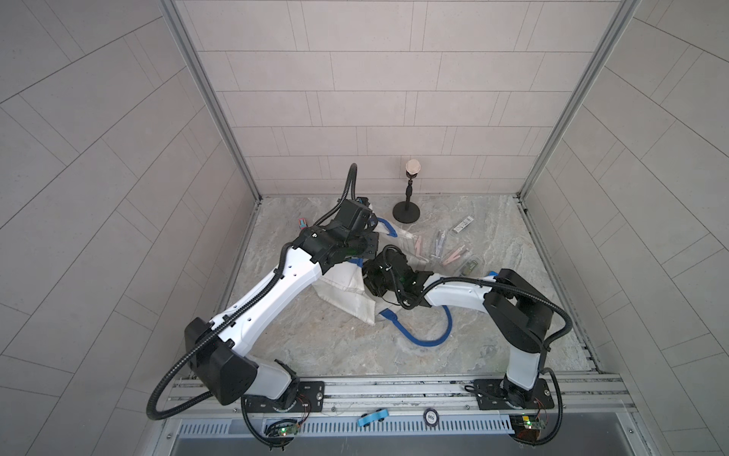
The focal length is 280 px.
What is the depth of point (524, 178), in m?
1.198
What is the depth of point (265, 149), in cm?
108.3
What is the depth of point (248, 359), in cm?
47.0
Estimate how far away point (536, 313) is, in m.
0.496
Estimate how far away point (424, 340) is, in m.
0.835
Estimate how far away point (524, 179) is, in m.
1.200
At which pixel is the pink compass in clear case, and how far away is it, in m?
(452, 257), 1.016 m
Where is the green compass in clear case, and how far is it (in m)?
(470, 267), 0.981 m
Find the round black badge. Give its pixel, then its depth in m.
(431, 415), 0.712 m
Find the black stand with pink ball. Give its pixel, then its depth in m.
(407, 211), 1.152 m
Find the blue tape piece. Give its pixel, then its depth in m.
(382, 413), 0.698 m
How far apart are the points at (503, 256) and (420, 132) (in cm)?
54.9
